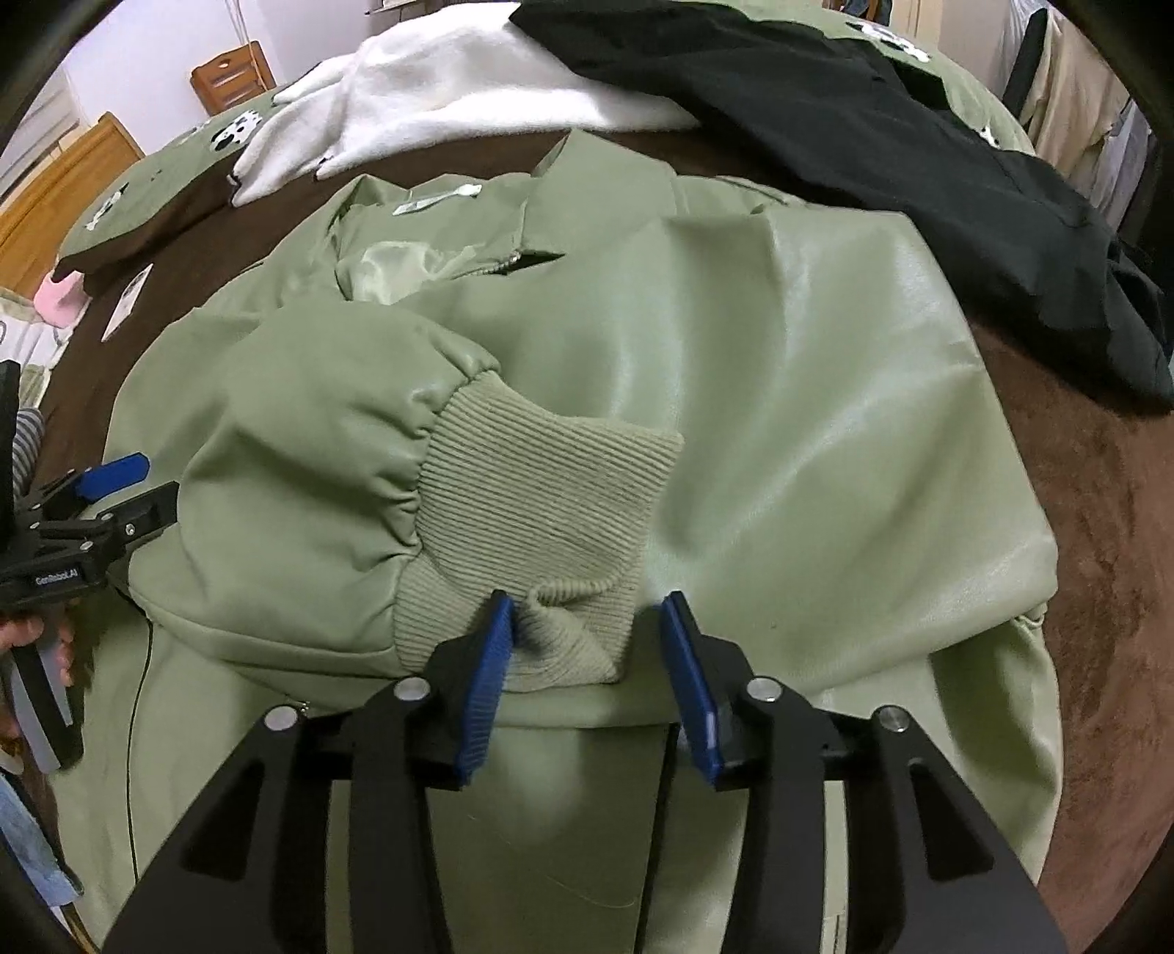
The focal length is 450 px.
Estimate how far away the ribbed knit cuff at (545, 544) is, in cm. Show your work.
True size: about 5.9 cm
Opposite edges: (418, 510), (640, 571)
Size in the image = sqrt((640 - 418)^2 + (571 - 510)^2) = 230 px
Depth = focal length * true size / size in the image = 450 * 5.9 / 230 = 11.5 cm
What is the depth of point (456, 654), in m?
0.086
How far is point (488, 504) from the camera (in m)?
0.110
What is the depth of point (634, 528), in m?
0.111
